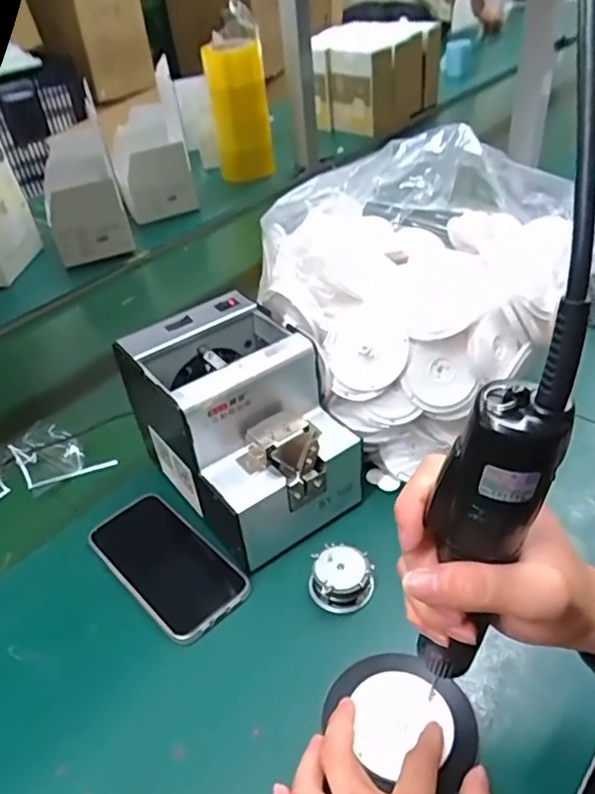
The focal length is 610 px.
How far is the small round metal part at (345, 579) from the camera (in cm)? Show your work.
Edge pixels: (341, 544), (341, 614)
Actual span across the view ≈ 5.5 cm
Span in the image = 614 - 544 = 70 px
Depth = focal length · actual span / span in the image = 610 · 5.5 / 70 = 47.9 cm
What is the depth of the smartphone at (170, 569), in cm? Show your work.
Edge pixels: (121, 510), (218, 621)
Actual span across the view ≈ 12.4 cm
Span in the image = √((218 - 121)² + (621 - 510)²) = 147 px
Depth = focal length · actual span / span in the image = 610 · 12.4 / 147 = 51.5 cm
